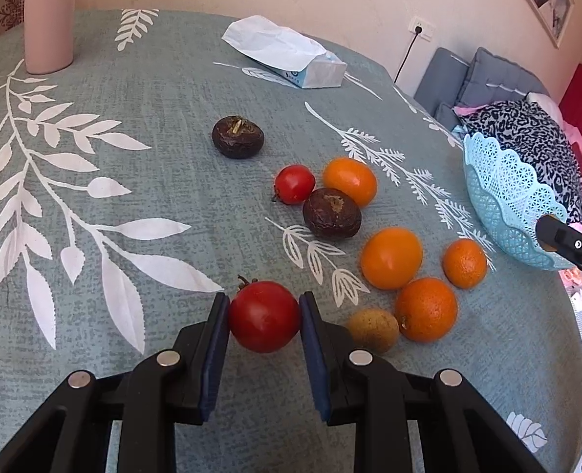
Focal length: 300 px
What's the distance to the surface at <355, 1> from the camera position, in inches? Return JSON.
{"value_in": 37.4}
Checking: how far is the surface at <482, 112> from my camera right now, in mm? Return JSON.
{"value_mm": 1274}
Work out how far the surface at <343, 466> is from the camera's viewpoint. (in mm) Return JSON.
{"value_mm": 105}
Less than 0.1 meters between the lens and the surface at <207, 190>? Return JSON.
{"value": false}
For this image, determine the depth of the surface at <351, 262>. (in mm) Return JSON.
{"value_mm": 194}
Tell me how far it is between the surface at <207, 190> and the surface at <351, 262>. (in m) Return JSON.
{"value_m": 0.105}
